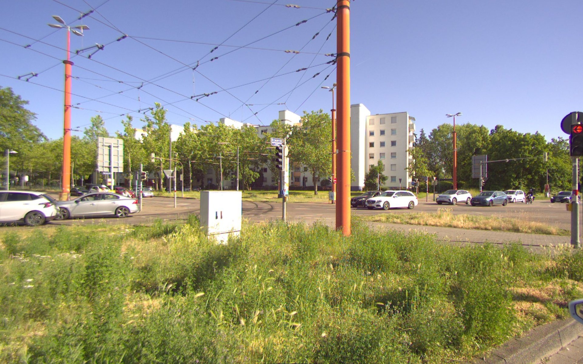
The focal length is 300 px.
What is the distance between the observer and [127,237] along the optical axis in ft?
26.5

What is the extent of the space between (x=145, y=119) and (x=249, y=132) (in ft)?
71.9

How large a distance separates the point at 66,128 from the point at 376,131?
65191 mm

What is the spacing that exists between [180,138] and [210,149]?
6.86 meters

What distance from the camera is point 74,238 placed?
7.17m

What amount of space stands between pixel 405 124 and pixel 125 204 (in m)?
67.6

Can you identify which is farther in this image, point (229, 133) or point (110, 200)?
point (229, 133)

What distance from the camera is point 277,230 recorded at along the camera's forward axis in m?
7.72

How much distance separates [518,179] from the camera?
61409mm

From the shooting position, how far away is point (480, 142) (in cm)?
7707

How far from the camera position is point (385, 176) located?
73.0 m

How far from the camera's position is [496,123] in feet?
260

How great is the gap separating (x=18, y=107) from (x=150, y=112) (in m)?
33.0

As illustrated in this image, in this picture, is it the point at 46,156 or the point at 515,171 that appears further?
the point at 46,156

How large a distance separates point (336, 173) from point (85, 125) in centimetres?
6211

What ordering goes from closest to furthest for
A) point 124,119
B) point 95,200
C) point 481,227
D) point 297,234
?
point 297,234
point 481,227
point 95,200
point 124,119

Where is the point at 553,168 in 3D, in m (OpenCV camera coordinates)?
(54.61, -3.13, 62.90)

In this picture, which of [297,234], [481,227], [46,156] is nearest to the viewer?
[297,234]

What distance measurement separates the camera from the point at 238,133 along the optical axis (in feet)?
232

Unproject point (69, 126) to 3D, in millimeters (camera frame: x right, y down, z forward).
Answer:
(-15426, -3848, 20524)

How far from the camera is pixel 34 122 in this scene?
6265cm

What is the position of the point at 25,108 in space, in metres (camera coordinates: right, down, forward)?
(-51.47, -13.99, 57.25)

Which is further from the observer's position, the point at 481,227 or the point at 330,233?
the point at 481,227
